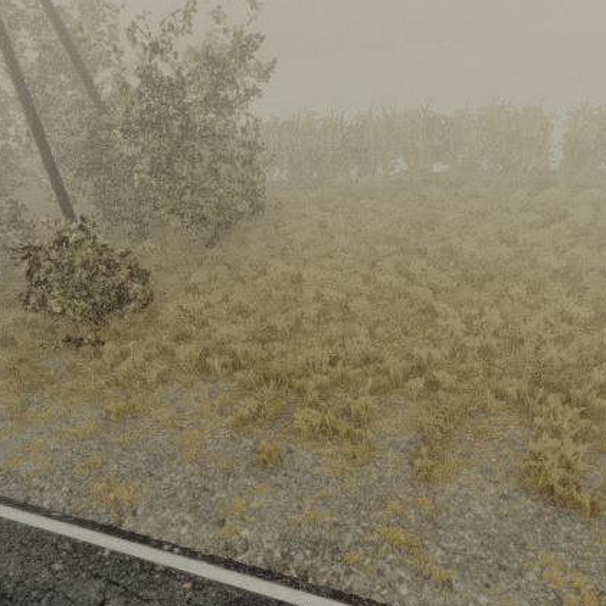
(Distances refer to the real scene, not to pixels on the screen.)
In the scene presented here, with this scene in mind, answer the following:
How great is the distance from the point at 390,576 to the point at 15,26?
16.5 meters

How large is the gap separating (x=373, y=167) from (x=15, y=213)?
11714mm

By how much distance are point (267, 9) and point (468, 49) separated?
22.2 m

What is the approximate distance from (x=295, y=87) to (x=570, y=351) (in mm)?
31508

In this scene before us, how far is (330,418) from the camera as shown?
709cm

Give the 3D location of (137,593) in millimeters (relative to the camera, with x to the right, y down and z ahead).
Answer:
(-2021, 3552, 5086)

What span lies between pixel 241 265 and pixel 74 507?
7.34 m

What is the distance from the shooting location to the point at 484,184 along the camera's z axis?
14.4m

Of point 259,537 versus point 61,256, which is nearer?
point 259,537

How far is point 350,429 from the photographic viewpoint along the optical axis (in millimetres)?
7019

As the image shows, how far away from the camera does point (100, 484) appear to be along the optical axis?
6504mm

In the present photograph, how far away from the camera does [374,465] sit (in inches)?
261

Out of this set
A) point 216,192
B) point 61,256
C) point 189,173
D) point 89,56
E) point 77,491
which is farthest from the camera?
point 89,56

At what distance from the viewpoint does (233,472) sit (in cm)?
672

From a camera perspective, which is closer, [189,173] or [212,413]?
[212,413]

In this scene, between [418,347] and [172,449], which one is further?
[418,347]

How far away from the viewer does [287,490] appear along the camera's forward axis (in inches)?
251

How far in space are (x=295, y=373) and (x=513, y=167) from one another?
10.1 m

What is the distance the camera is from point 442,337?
8.74 meters

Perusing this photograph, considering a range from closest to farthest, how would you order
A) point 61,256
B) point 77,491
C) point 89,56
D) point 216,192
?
point 77,491, point 61,256, point 216,192, point 89,56

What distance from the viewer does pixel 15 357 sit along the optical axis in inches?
352

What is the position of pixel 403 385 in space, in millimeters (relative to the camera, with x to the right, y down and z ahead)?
(1753, 1488, 8166)
